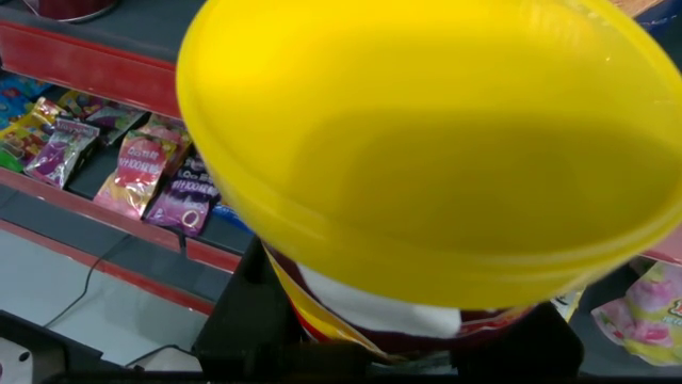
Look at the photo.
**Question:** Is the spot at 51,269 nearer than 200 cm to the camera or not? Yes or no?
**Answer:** Yes

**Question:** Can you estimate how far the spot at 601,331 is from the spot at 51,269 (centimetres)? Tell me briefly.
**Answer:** approx 144.5 cm

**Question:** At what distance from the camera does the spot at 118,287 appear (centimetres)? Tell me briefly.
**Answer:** 108.8 cm, roughly.

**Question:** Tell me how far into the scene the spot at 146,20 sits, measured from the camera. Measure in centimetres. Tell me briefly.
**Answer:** Close to 27.5 cm.

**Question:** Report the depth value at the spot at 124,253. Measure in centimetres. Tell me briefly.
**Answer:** Maybe 103.0 cm.

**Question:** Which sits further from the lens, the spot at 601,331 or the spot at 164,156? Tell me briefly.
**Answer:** Probably the spot at 164,156.

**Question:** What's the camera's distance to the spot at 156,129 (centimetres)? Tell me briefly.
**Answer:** 72.5 cm or so.

